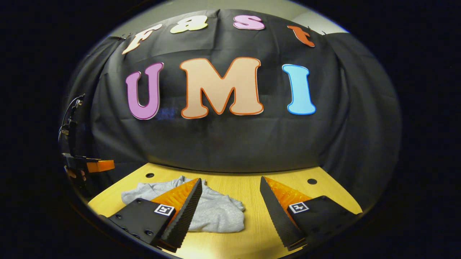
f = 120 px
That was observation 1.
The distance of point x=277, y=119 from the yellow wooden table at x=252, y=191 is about 37.4 cm.
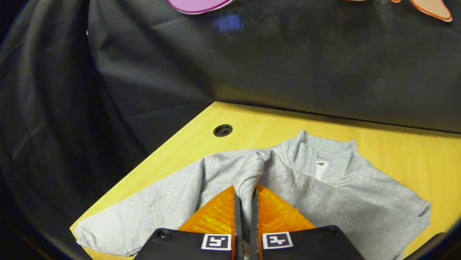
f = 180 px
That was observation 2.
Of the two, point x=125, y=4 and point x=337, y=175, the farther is point x=125, y=4.
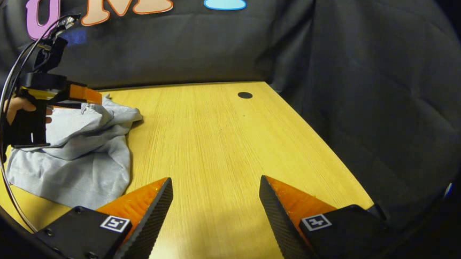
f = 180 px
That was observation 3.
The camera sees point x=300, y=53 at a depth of 67.5 cm.
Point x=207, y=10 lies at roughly 48.1 cm from the camera.
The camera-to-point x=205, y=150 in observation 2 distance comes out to 42.7 cm.
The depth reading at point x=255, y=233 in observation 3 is 21.7 cm.
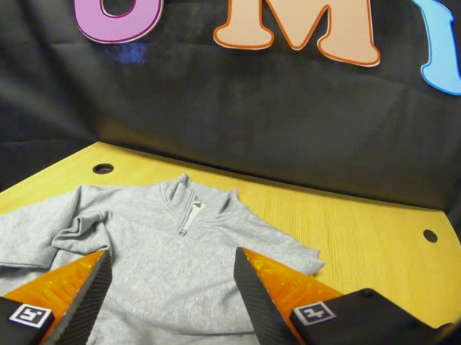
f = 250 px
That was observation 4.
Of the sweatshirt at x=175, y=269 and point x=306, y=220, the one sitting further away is point x=306, y=220.
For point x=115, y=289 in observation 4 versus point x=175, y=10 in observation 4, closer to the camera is point x=115, y=289 in observation 4.
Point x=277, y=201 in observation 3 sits 10.8 cm from the camera.
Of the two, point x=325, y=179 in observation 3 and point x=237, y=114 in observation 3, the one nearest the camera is point x=325, y=179 in observation 3.
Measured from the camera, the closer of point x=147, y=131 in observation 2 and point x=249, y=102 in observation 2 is point x=249, y=102 in observation 2.
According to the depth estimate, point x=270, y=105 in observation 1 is 47.9 cm from the camera.
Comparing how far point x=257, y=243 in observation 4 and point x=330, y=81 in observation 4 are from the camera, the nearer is point x=257, y=243 in observation 4.
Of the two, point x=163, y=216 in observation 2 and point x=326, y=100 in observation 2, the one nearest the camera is point x=163, y=216 in observation 2.
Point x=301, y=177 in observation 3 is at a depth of 30.9 cm.
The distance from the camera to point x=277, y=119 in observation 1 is 48.8 cm.
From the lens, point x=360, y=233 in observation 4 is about 43.9 cm away.
